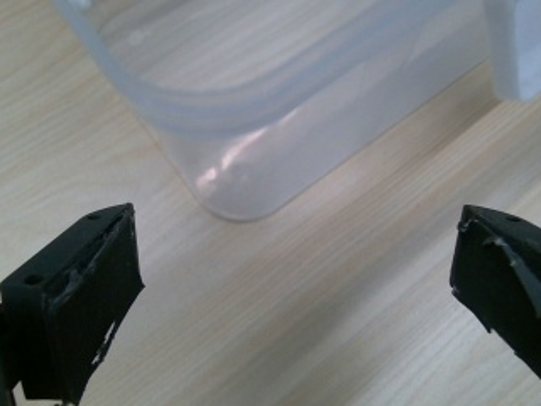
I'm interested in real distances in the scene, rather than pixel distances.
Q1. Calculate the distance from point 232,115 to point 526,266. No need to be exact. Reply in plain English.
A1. The direct distance between point 232,115 and point 526,266 works out to 0.17 metres.

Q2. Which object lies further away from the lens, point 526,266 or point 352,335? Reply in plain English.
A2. Given point 526,266 and point 352,335, the farther one from the lens is point 352,335.

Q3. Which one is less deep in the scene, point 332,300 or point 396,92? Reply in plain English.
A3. Of point 332,300 and point 396,92, the lower depth value goes to point 332,300.

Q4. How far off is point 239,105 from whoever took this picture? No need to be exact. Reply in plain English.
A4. The distance from the camera to point 239,105 is 0.21 metres.

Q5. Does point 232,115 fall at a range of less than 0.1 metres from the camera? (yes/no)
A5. No

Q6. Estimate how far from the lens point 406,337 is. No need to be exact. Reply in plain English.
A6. From the lens, point 406,337 is about 0.17 metres away.

